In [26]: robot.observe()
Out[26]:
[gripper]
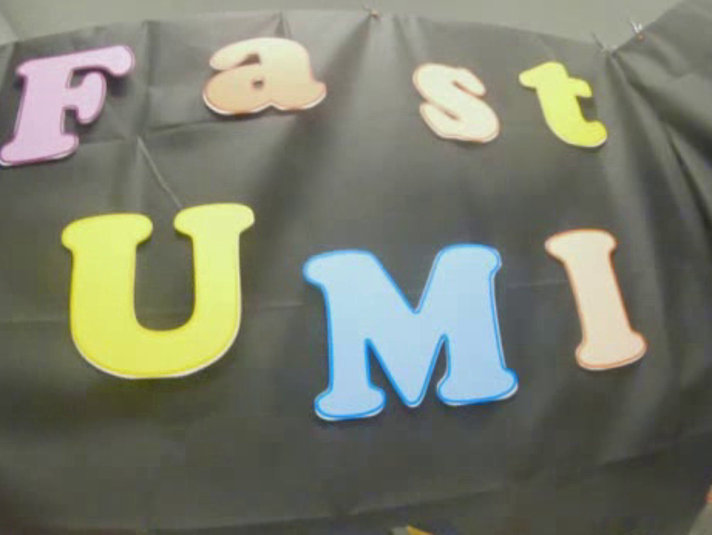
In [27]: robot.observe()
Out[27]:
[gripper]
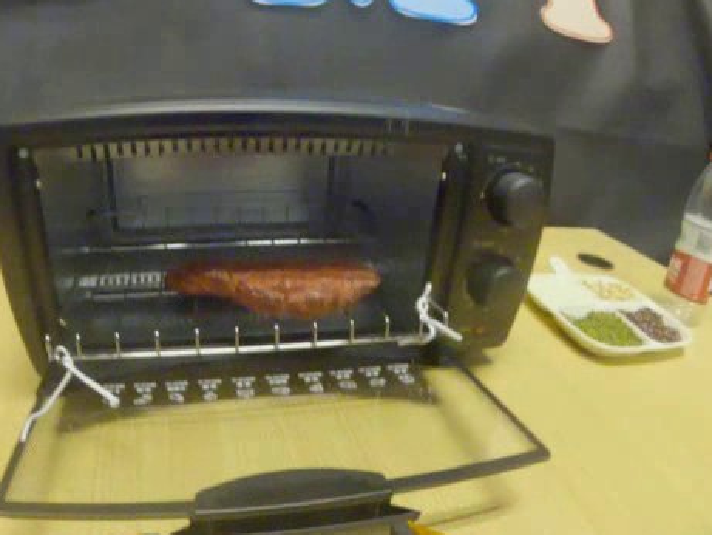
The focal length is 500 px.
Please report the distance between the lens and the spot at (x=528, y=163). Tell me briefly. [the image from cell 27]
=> It's about 32 cm away.
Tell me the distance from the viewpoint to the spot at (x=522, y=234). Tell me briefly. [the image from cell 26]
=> Around 97 cm.
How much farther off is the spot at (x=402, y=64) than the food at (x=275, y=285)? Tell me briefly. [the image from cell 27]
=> by 35 cm
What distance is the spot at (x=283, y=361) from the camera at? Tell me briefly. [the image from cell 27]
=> Close to 34 cm.
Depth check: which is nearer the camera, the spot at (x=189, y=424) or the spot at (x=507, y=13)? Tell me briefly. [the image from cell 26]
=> The spot at (x=189, y=424).
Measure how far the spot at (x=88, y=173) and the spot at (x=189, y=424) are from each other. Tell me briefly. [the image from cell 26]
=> The distance is about 59 cm.
